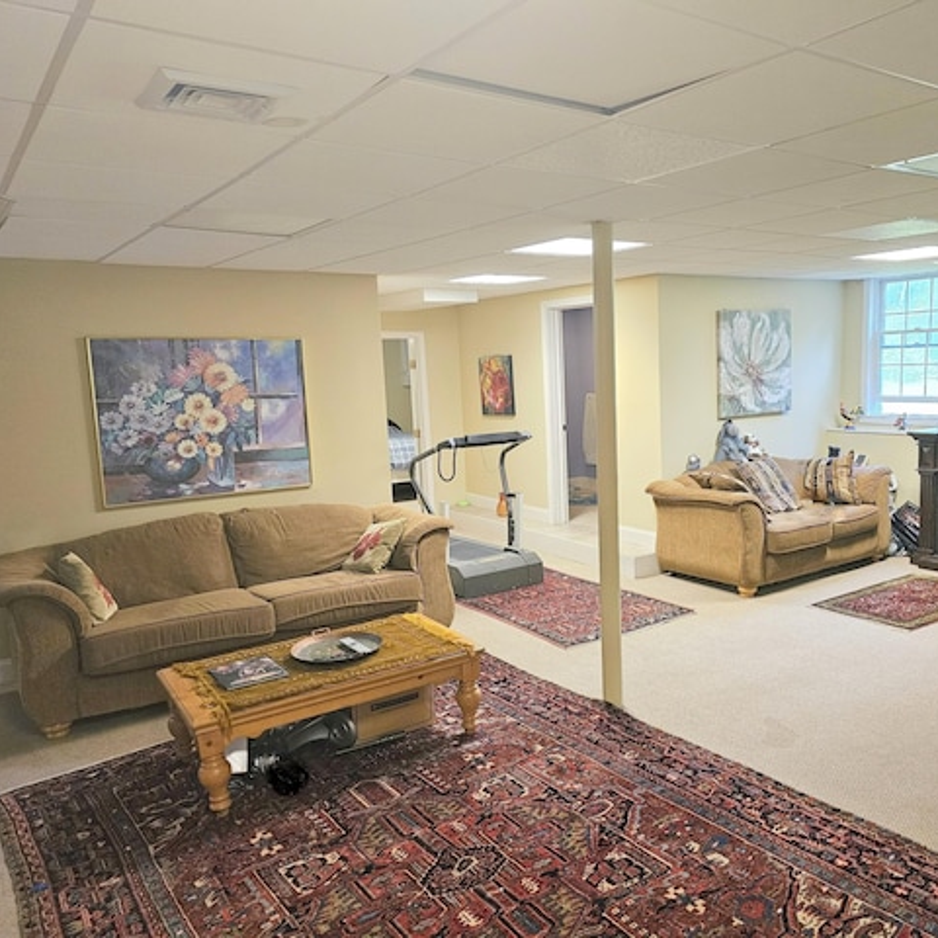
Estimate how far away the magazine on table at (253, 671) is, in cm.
350.4
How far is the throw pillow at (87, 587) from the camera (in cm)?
414.1
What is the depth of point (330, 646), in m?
3.718
